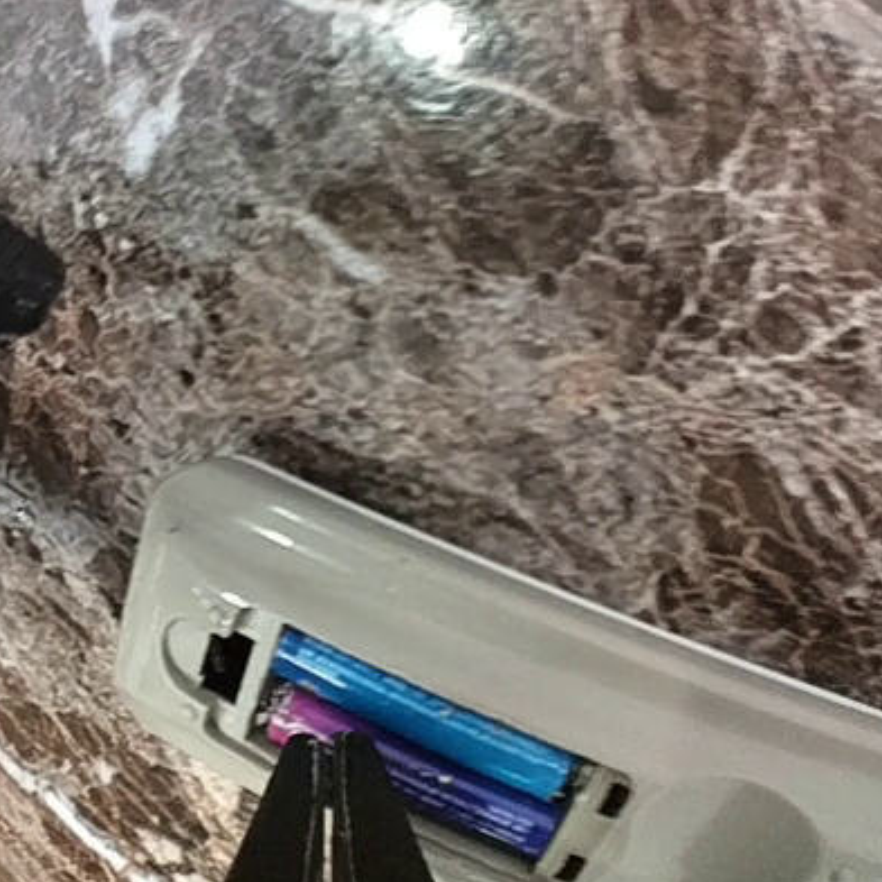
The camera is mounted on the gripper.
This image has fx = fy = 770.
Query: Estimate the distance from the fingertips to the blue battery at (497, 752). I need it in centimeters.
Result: 2.2 cm from the fingertips.
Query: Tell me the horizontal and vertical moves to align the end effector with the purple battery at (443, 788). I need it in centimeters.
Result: 1.5 cm right and 0.1 cm down should do it.
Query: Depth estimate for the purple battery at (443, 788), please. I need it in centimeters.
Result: 9.1 cm.
